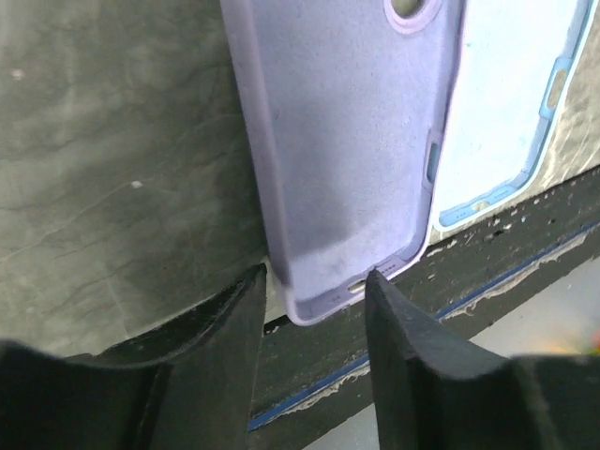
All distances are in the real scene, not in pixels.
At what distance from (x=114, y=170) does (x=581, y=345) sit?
707mm

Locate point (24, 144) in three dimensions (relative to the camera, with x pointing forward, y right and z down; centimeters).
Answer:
(9.7, -6.3, -1.8)

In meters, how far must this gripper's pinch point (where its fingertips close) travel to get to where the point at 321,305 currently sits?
0.031

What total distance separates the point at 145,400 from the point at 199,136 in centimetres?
7.2

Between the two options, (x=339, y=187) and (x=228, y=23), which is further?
(x=339, y=187)

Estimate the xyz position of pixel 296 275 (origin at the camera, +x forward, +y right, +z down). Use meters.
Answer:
(0.161, -0.001, 0.020)

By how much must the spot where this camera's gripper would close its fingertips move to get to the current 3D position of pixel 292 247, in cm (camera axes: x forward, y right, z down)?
(0.2, -0.9, -1.0)

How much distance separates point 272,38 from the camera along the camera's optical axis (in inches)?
4.22

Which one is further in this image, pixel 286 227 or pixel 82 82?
pixel 286 227

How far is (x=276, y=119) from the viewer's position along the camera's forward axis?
12.0cm

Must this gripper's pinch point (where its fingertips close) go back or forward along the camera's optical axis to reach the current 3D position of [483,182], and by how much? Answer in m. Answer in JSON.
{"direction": "forward", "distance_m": 0.048}

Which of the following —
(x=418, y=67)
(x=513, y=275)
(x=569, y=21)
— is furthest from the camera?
(x=513, y=275)

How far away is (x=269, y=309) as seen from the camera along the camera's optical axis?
0.172 metres

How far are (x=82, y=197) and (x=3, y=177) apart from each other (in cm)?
1.7

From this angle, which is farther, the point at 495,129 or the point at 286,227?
the point at 495,129

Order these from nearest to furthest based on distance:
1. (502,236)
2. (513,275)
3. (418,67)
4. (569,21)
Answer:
(418,67) < (569,21) < (502,236) < (513,275)

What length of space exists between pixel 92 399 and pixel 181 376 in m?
0.030

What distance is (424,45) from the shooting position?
131mm

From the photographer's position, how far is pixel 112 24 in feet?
0.304

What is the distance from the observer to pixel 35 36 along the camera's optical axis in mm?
88

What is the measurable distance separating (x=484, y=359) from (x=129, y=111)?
0.320ft

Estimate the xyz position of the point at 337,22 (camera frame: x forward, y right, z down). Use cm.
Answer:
(11.3, 1.1, -5.7)

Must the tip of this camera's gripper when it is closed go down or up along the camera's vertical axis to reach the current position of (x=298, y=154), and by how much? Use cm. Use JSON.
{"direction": "up", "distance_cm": 4.1}

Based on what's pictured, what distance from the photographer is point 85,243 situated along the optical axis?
117 mm

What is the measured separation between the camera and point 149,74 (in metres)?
0.102

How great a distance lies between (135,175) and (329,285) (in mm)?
93

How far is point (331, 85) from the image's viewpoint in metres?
0.123
